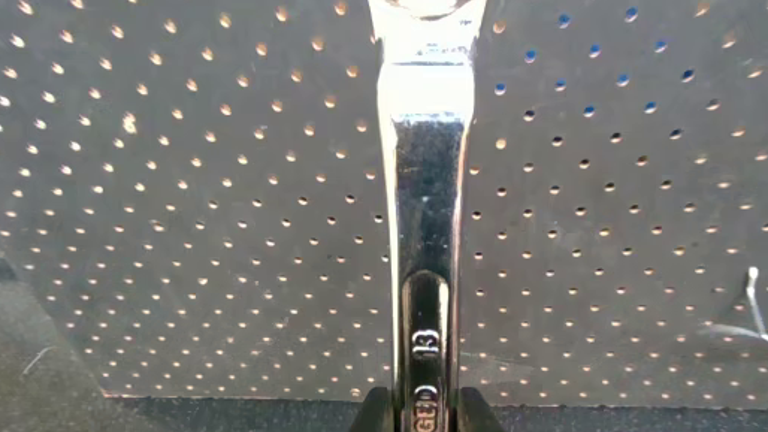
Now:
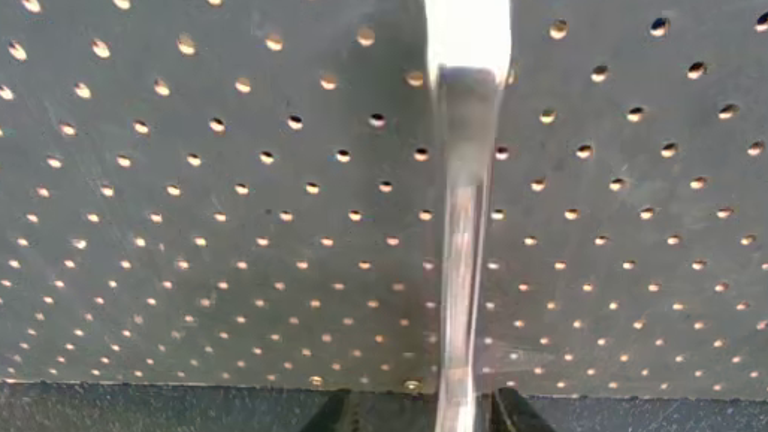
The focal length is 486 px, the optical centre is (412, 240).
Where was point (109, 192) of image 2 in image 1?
[229, 245]
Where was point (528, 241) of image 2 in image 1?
[501, 274]
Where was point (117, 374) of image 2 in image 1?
[205, 389]
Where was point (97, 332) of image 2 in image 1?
[199, 352]
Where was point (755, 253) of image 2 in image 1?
[657, 281]
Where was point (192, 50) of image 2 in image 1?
[293, 159]
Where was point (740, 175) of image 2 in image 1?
[630, 226]
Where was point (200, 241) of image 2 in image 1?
[283, 278]
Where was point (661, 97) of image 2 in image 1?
[568, 179]
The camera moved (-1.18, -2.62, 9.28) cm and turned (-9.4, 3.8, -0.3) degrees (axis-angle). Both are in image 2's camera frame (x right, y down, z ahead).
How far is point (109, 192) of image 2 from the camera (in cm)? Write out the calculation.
Match in image 1: (229, 245)
Lens distortion: small
Without the rotation = (229, 245) rotated by (9.4, -3.8, 0.3) degrees = (189, 163)
Disparity in x = 189 - 109 = 80 px
Pixels from centre = 189 - 412 = -223 px
Depth = (focal length * move right - pixels from centre * move ahead) / disparity = (486 * (-1.18) - (-223) * 9.28) / 80 = (-573.48 - (-2069.44)) / 80 = 1495.96 / 80 = 18.7 cm
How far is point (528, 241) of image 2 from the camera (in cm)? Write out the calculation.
Match in image 1: (501, 274)
Lens distortion: small
Without the rotation = (501, 274) rotated by (9.4, -3.8, 0.3) degrees = (468, 194)
Disparity in x = 468 - 528 = -60 px
Pixels from centre = 468 - 412 = 56 px
Depth = (focal length * move right - pixels from centre * move ahead) / disparity = (486 * (-1.18) - 56 * 9.28) / (-60) = (-573.48 - 519.68) / (-60) = -1093.16 / (-60) = 18.2 cm
